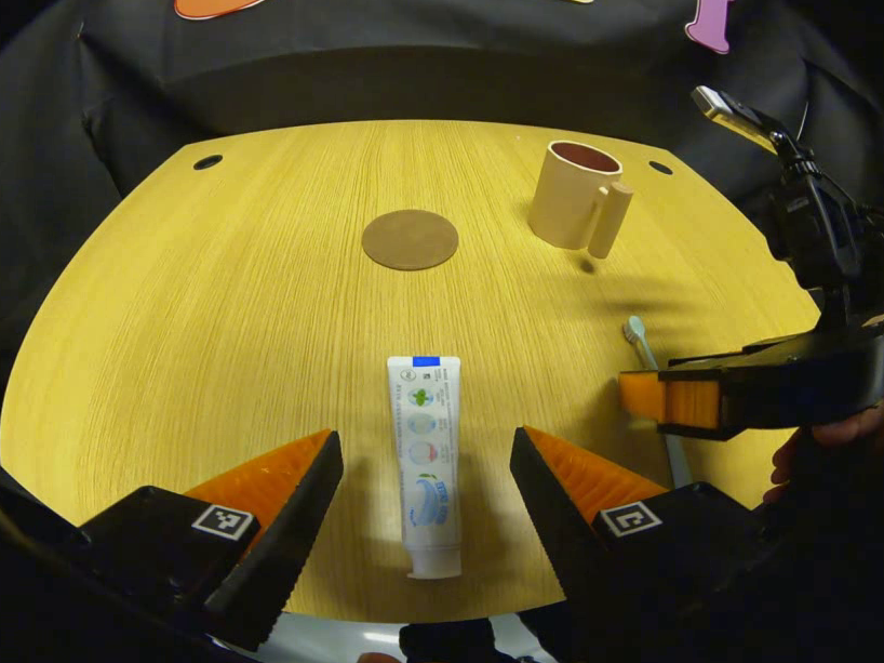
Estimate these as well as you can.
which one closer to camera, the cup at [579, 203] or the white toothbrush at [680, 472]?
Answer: the white toothbrush
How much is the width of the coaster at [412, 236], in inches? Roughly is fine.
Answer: 4 in
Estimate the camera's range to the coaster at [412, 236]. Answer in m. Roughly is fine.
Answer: 0.34 m
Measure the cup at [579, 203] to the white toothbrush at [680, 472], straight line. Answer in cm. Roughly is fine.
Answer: 28 cm
